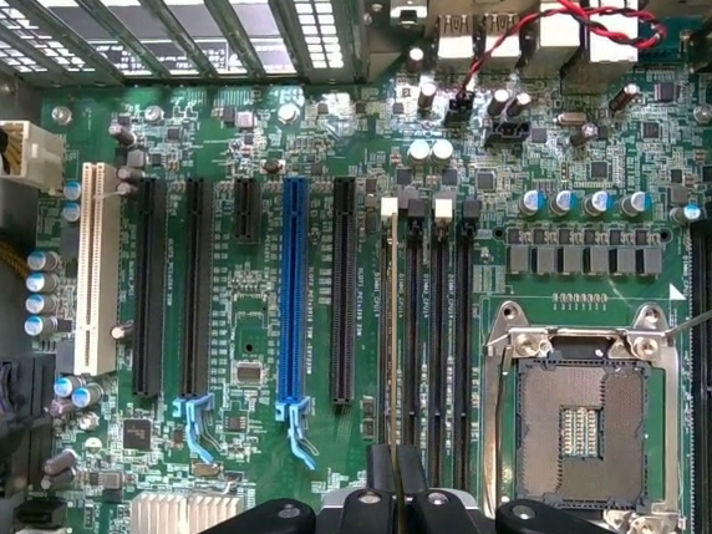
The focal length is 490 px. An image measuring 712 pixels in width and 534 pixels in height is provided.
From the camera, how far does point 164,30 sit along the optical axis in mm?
172

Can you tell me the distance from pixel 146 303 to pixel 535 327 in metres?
0.159

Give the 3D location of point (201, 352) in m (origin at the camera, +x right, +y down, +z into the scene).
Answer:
(-0.065, 0.036, 0.204)

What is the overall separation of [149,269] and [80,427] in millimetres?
75

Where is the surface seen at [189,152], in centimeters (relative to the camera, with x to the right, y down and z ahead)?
(-7.2, -5.0, 21.3)

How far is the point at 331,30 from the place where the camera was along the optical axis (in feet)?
0.556

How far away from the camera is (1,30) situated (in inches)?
6.76

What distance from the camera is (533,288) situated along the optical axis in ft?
0.657

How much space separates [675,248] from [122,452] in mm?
245

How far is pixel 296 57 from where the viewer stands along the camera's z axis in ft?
0.624

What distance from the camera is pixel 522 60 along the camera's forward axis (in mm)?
199

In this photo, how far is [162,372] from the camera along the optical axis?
206 millimetres

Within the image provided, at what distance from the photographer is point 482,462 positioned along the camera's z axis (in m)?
0.196

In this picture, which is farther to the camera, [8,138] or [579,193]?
[579,193]

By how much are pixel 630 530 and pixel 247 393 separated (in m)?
0.162

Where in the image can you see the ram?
[392,331]
